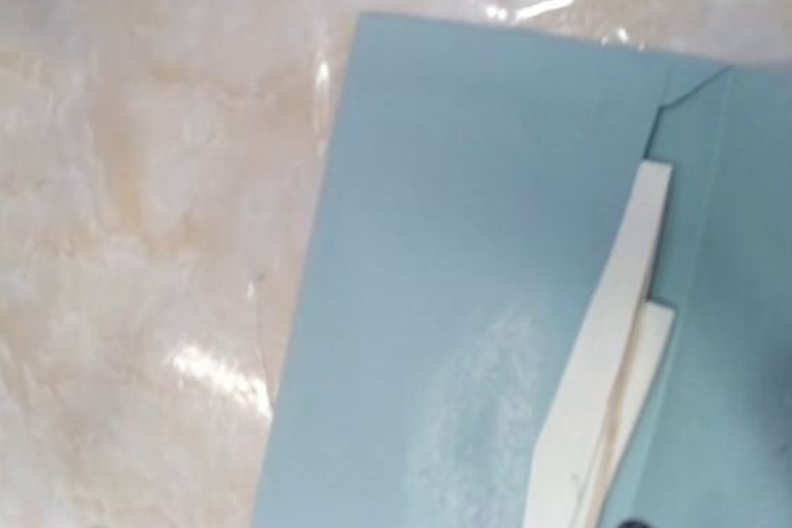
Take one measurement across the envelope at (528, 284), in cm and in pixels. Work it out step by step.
Physical size ≈ 12.2 cm
Endpoints: (528, 31), (528, 475)
Size in pixels = 475 - 31 = 444 px
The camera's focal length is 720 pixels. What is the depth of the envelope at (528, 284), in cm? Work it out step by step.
Depth = focal length × physical size / size in pixels = 720 × 12.2 / 444 = 19.8 cm
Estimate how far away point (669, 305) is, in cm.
17.3
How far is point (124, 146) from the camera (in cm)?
26.0
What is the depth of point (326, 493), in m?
0.214
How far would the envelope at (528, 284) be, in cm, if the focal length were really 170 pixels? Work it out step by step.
Depth = focal length × physical size / size in pixels = 170 × 12.2 / 444 = 4.7 cm
